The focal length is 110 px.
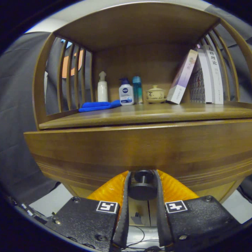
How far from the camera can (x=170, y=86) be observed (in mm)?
448

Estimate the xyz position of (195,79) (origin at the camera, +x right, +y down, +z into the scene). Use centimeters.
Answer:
(25.8, -21.1, 33.8)

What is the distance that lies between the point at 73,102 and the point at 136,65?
0.335 metres

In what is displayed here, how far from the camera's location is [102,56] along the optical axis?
1.548ft

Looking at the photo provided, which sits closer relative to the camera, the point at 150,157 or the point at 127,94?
the point at 150,157

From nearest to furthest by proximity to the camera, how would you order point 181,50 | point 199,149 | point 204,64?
point 199,149, point 204,64, point 181,50

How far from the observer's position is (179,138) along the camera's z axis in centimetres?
12.6

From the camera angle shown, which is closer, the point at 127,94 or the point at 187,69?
the point at 187,69

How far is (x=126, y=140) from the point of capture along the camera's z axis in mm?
141

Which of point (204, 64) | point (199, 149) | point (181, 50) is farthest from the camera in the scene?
point (181, 50)

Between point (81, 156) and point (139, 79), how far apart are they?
413 millimetres

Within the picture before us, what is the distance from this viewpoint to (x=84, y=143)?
0.518 feet

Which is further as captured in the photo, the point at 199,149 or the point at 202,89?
the point at 202,89

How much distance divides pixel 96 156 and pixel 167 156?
0.101 meters

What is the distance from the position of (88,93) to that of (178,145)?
501 millimetres

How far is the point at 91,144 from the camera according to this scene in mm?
155

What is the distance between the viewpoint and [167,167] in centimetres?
14.0

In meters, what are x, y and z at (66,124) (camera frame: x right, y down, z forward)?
(-0.106, -0.002, 0.180)

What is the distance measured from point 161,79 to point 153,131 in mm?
423

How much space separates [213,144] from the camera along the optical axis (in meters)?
0.116

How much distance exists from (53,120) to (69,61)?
0.873 ft

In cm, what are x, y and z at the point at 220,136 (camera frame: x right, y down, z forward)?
(12.5, 1.5, 11.1)

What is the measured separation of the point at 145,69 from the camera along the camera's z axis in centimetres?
45.2
